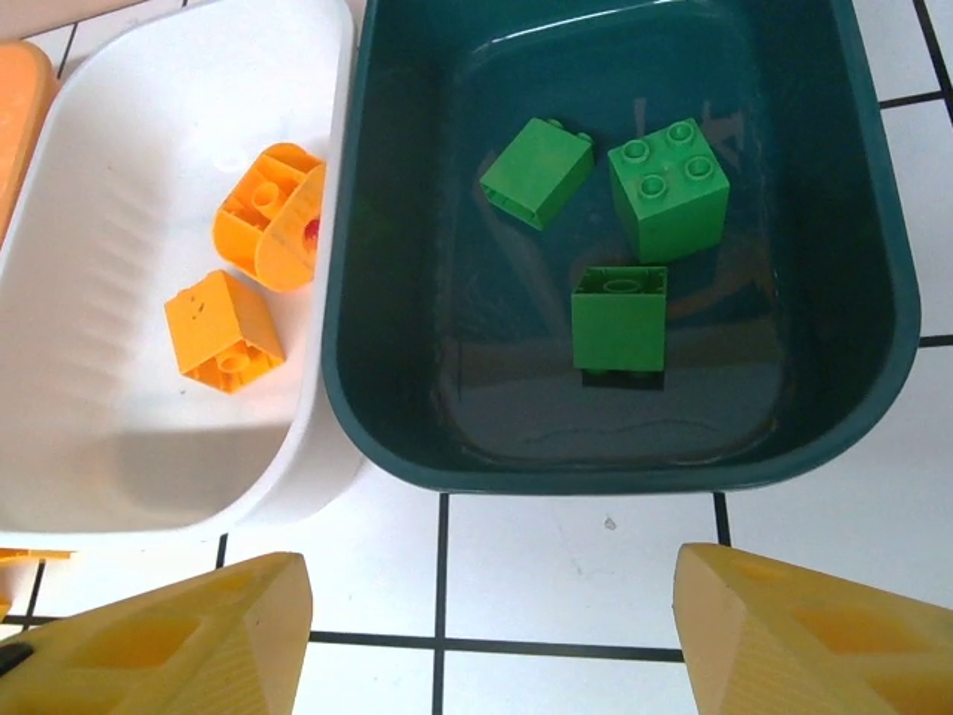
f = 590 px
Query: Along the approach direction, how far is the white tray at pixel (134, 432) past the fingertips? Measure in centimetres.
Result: 17 centimetres
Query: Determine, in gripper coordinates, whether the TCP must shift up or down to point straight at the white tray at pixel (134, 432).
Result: Down
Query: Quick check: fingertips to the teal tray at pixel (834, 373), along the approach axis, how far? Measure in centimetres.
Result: 9 centimetres
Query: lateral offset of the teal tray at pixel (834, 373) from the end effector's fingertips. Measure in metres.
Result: Right 0.10 metres
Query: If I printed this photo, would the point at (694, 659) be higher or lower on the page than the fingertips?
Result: Lower
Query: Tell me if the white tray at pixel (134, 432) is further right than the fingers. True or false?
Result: False
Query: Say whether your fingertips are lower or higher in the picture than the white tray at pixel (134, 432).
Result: Lower
